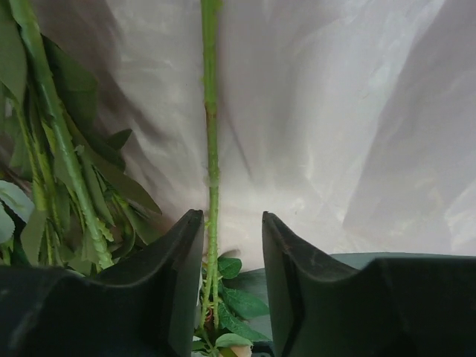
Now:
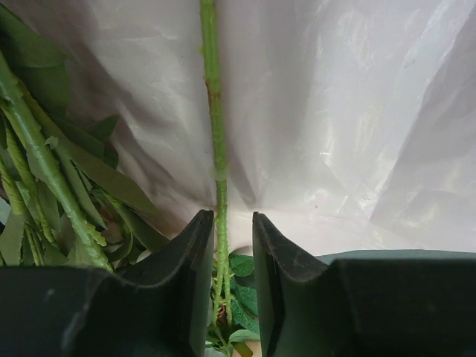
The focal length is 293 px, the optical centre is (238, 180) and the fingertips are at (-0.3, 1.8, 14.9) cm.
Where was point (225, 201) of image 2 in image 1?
[216, 206]
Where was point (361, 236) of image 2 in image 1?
[335, 241]
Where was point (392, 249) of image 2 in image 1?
[364, 252]
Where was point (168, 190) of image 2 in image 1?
[166, 195]
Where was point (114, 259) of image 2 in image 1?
[115, 256]
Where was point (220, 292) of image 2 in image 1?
[208, 295]
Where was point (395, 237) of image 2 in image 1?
[363, 241]
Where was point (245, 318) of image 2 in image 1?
[232, 321]
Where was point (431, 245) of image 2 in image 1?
[395, 248]
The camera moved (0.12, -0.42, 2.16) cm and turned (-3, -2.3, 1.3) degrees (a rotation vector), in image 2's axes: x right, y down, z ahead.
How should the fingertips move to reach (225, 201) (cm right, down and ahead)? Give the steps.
Same point in image 1: (216, 206)
Lens distortion: small
With the camera's turn undone = (216, 206) rotated by (3, 2.3, -1.3) degrees = (228, 191)
Parallax in y = 191 - 201 = -10 px
Pixels from centre = 191 - 180 = 11 px
Depth = (focal length · move down - pixels from centre · move ahead) / parallax = (293 · (-0.42) - 11 · 2.16) / (-10) = (-123.06 - 23.76) / (-10) = -146.82 / (-10) = 14.7 cm
Right of the camera = (x - centre x) · depth / focal length = (225 - 238) · 14.7 / 293 = -0.7 cm
Down from the camera = (y - centre y) · depth / focal length = (201 - 180) · 14.7 / 293 = 1.1 cm
Offset = (right, down, depth) - fingertips = (-0.7, 1.1, 14.7) - (-0.3, 1.8, 14.9) = (-0.4, -0.7, -0.2) cm
Between the fingers? yes
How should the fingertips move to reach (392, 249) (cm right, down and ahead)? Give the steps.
Same point in image 1: (364, 252)
Lens distortion: small
With the camera's turn undone = (364, 252) rotated by (3, 2.3, -1.3) degrees = (378, 234)
Parallax in y = 234 - 249 = -15 px
Pixels from centre = 234 - 180 = 54 px
Depth = (focal length · move down - pixels from centre · move ahead) / parallax = (293 · (-0.42) - 54 · 2.16) / (-15) = (-123.06 - 116.64) / (-15) = -239.7 / (-15) = 16.0 cm
Right of the camera = (x - centre x) · depth / focal length = (392 - 238) · 16.0 / 293 = 8.4 cm
Down from the camera = (y - centre y) · depth / focal length = (249 - 180) · 16.0 / 293 = 3.8 cm
Offset = (right, down, depth) - fingertips = (8.4, 3.8, 16.0) - (-0.3, 1.8, 14.9) = (8.7, 2.0, 1.1) cm
Between the fingers? no
